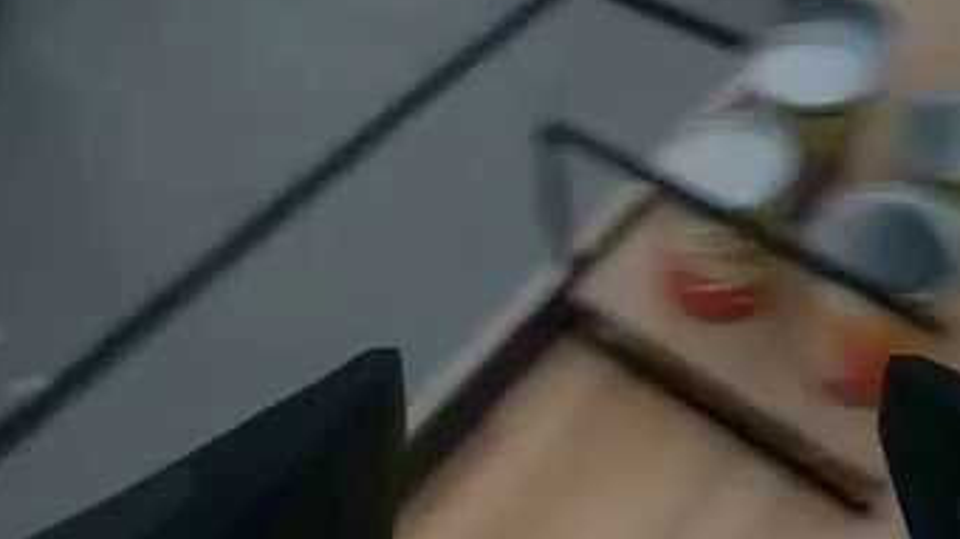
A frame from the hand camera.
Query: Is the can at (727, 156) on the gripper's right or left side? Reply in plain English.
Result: Going by the photo, right.
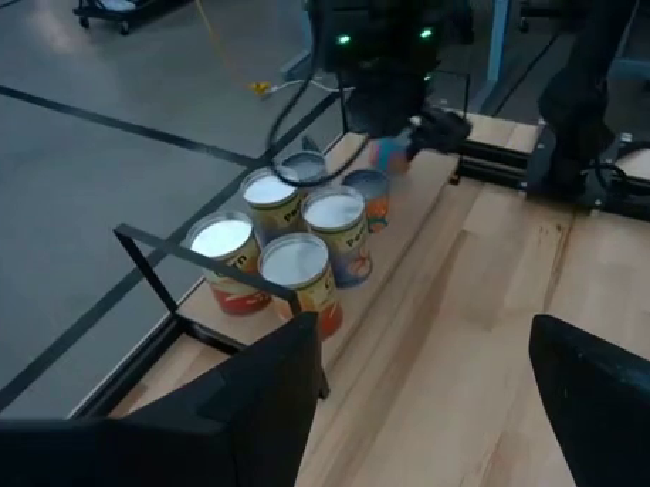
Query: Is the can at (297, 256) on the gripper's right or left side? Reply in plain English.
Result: Going by the photo, left.
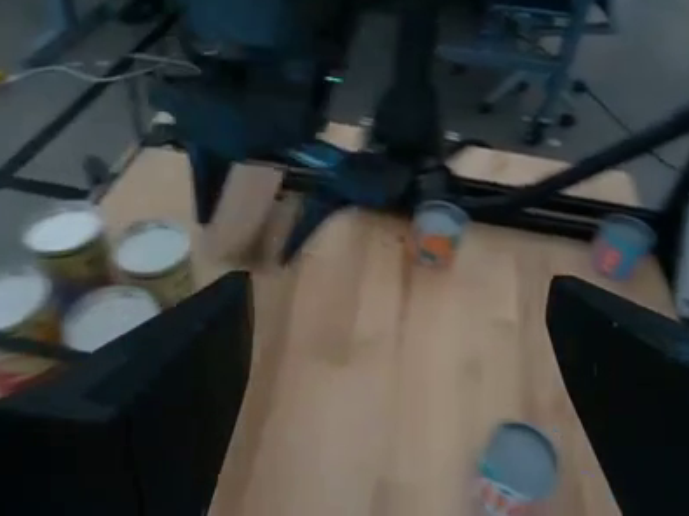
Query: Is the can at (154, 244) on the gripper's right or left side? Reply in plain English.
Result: Going by the photo, left.
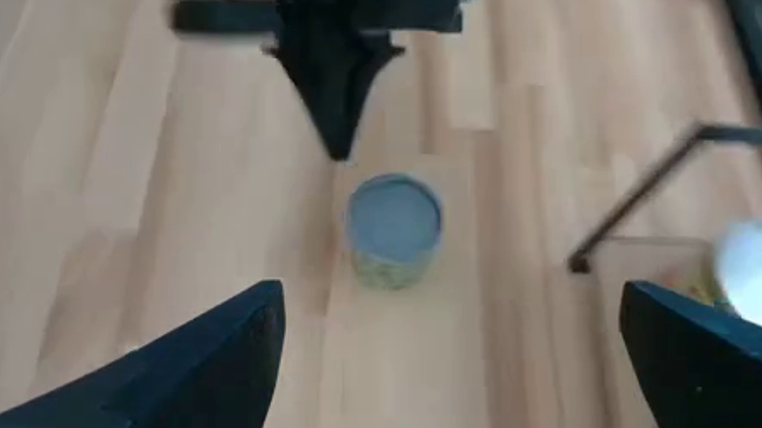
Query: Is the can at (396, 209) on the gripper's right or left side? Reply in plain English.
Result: Going by the photo, left.
